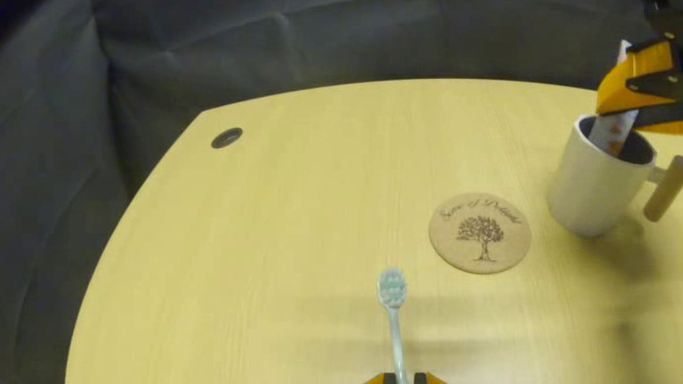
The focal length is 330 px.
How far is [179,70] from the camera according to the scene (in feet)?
2.311

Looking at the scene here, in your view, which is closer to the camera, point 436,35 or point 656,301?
point 656,301

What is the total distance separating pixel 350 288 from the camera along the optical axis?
9.45 inches

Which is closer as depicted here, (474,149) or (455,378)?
(455,378)

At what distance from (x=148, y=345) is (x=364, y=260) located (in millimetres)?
244

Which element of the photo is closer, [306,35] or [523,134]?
[523,134]

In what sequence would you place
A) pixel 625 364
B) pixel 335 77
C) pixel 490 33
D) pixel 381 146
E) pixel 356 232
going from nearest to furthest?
pixel 625 364 → pixel 356 232 → pixel 381 146 → pixel 490 33 → pixel 335 77

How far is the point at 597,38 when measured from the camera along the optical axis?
0.436 metres

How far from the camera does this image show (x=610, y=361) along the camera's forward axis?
0.135 metres

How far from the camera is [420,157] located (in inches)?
13.33

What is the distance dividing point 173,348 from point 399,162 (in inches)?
12.36

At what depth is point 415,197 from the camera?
0.296 m

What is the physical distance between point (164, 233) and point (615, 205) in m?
0.474

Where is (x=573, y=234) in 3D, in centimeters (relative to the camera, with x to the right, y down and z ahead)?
(20.2, 3.5, 22.3)

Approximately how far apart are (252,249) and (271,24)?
574 millimetres

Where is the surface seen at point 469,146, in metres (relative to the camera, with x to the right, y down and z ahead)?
(0.140, -0.063, 0.337)

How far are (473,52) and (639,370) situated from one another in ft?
2.159

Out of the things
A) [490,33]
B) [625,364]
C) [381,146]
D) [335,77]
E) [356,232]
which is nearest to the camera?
[625,364]

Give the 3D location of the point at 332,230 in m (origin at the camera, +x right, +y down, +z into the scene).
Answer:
(-0.009, 0.040, 0.290)

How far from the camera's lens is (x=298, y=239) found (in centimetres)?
29.1

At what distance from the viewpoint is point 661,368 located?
11.0 centimetres

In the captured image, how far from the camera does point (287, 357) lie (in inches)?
8.22

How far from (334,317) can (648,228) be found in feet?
1.034
